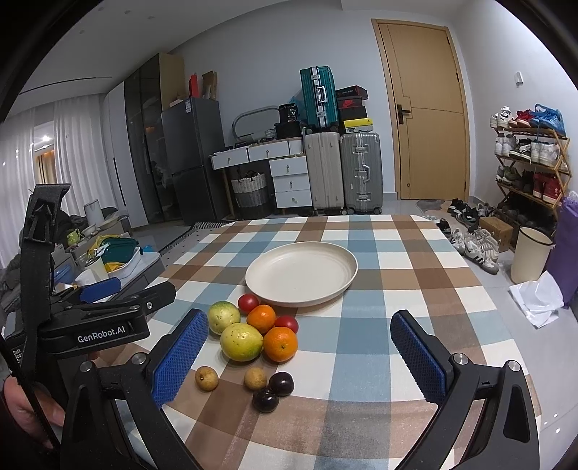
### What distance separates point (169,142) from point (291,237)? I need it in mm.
2320 millimetres

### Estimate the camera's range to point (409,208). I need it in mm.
2012 millimetres

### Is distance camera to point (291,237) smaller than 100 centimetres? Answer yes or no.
yes

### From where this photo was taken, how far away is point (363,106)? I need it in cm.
161.9 centimetres

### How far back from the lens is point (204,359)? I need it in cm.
25.1 centimetres

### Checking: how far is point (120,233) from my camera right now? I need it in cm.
112.9 centimetres

